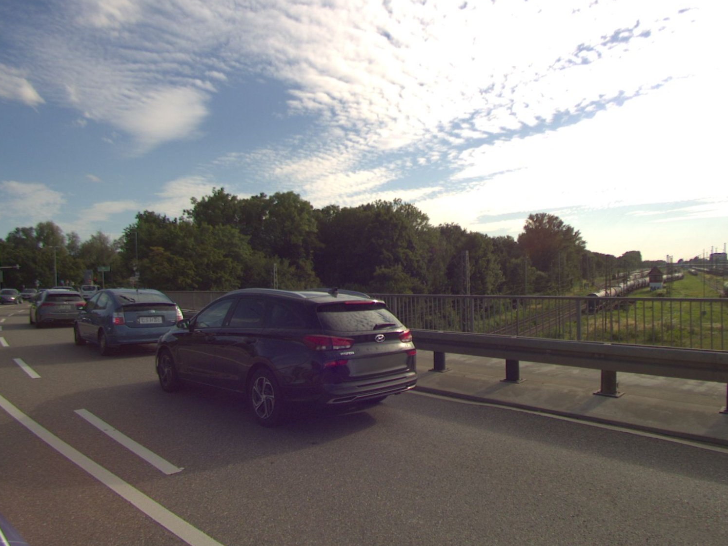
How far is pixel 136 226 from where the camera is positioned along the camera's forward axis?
7996cm

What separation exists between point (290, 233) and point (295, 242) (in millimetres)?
2273

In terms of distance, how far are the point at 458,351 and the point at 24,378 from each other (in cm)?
729

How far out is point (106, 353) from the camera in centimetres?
1086

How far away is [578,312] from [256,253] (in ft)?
215

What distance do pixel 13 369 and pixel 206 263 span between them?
50345 millimetres

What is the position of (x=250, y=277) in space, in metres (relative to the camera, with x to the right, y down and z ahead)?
(-16.10, 0.70, 69.46)

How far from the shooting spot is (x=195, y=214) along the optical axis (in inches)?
3180

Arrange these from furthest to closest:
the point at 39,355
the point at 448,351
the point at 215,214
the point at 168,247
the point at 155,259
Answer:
the point at 215,214, the point at 168,247, the point at 155,259, the point at 39,355, the point at 448,351

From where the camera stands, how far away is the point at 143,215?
7862cm

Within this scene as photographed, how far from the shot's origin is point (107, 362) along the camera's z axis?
33.5 ft

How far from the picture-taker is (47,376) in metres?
8.56

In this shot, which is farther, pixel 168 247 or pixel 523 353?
pixel 168 247

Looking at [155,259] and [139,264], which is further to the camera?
[139,264]

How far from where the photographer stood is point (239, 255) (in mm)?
64875

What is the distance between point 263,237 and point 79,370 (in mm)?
71782

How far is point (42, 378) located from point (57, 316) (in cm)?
1177

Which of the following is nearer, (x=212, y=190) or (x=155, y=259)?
(x=155, y=259)

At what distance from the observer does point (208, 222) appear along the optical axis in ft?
258

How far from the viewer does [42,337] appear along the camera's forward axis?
1571cm

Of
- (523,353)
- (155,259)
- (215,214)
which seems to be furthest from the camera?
(215,214)

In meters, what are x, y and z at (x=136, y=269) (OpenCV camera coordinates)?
(-29.76, -0.50, 64.64)

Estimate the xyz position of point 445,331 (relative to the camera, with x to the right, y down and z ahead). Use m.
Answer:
(1.34, 0.92, 7.92)
